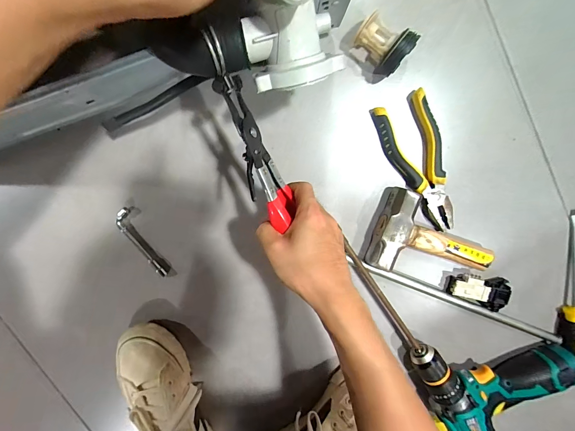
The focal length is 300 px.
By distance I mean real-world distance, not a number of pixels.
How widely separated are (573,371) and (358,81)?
0.496 m

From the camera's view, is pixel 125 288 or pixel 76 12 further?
pixel 125 288

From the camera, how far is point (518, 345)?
0.453 meters

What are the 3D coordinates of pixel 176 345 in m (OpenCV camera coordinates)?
(-0.163, 0.193, 0.439)

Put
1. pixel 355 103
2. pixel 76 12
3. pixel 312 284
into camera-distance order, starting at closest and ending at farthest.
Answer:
pixel 76 12 < pixel 312 284 < pixel 355 103

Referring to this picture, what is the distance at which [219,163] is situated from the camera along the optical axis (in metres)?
0.407

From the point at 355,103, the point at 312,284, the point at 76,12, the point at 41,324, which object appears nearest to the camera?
the point at 76,12

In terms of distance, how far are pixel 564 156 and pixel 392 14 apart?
1.418 feet

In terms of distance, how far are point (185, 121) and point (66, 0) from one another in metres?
0.261

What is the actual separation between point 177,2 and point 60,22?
0.060 meters

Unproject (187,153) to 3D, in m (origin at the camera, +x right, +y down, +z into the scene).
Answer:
(-0.136, -0.084, 0.404)

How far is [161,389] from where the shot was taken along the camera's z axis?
1.323 ft

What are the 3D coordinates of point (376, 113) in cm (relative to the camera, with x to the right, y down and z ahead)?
(11.6, -13.4, 38.9)

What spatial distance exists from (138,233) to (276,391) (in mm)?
321

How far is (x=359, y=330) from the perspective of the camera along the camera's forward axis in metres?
0.253

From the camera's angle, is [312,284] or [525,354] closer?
[312,284]

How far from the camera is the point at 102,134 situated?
395mm

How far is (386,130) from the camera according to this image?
1.282ft

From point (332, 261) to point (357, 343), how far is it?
72mm

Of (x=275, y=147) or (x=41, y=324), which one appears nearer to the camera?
(x=275, y=147)

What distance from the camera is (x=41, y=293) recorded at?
1.444ft

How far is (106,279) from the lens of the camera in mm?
431

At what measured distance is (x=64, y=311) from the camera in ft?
1.465
